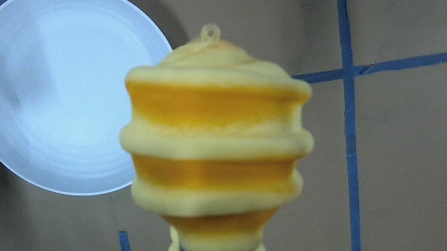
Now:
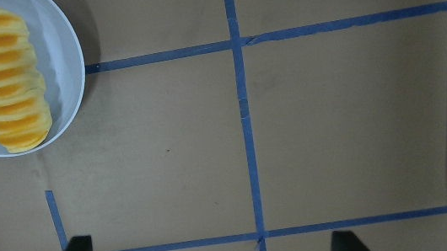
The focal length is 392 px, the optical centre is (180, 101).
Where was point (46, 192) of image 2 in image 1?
[120, 233]
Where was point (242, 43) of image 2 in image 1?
[355, 72]
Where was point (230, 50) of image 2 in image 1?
[341, 80]
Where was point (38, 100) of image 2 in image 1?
hidden
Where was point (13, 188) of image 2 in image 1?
[82, 228]
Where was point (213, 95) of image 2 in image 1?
[318, 129]
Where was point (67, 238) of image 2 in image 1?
out of view
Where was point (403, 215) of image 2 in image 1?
out of view
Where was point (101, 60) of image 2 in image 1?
hidden
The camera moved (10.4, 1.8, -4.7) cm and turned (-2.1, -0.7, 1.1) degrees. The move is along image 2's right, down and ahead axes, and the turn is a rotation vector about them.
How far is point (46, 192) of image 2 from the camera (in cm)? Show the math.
In image 1: (120, 233)
Lens distortion: small
Corrected for the turn = (120, 233) rotated by (2.1, 0.7, -1.1) degrees = (128, 218)
Shift in x = 128 - 46 = 82 px
Pixels from centre = 128 - 180 = -52 px
Depth = (focal length * move right - pixels from centre * move ahead) / shift = (392 * 10.4 - (-52) * (-4.7)) / 82 = (4076.8 - 244.4) / 82 = 3832.4 / 82 = 46.7 cm
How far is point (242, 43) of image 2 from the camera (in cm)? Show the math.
In image 1: (355, 72)
Lens distortion: small
Corrected for the turn = (355, 72) rotated by (2.1, 0.7, -1.1) degrees = (361, 54)
Shift in x = 361 - 242 = 119 px
Pixels from centre = 361 - 180 = 181 px
Depth = (focal length * move right - pixels from centre * move ahead) / shift = (392 * 10.4 - 181 * (-4.7)) / 119 = (4076.8 - (-850.7)) / 119 = 4927.5 / 119 = 41.4 cm
